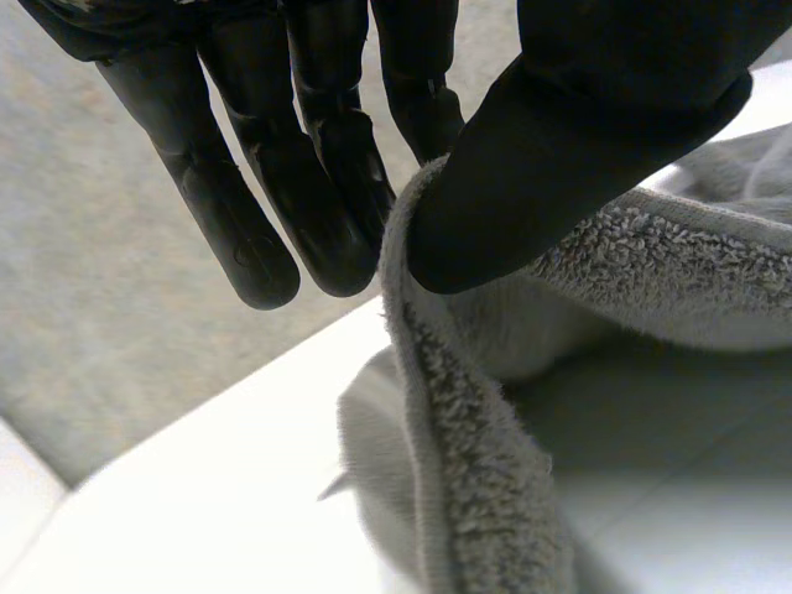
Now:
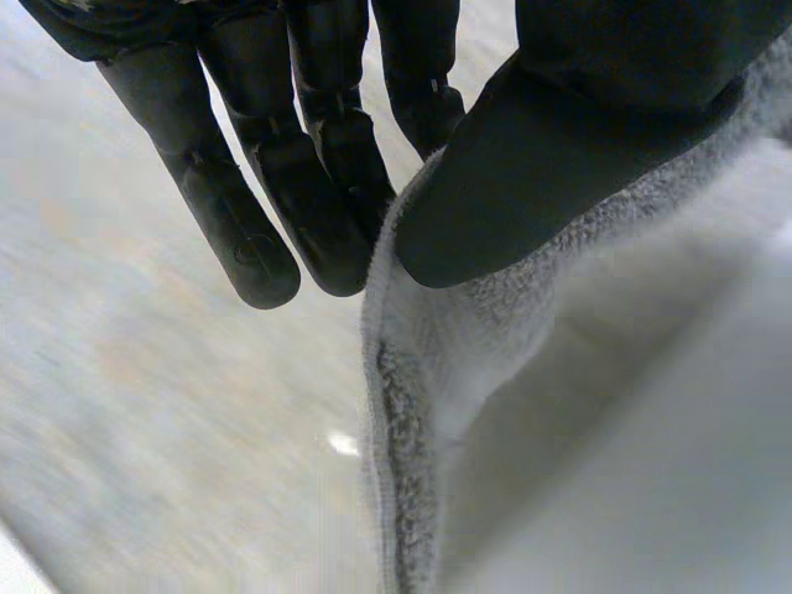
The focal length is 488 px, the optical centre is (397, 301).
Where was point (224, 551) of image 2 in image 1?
[61, 315]
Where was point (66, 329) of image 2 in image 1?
out of view
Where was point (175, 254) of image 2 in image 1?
[24, 48]
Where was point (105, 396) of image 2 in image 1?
out of view
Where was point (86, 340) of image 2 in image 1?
out of view
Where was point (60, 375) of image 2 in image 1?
out of view
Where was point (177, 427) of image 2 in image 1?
[22, 210]
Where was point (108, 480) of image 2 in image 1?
out of view
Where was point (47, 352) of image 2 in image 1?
out of view
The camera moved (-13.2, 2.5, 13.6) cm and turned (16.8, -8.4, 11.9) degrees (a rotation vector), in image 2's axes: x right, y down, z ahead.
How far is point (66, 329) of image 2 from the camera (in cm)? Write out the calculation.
Match in image 1: out of view, so can't triangulate
Depth by eye ≈ 51.2 cm
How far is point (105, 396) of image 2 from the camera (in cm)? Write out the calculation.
Match in image 1: out of view, so can't triangulate
Depth by eye ≈ 50.7 cm
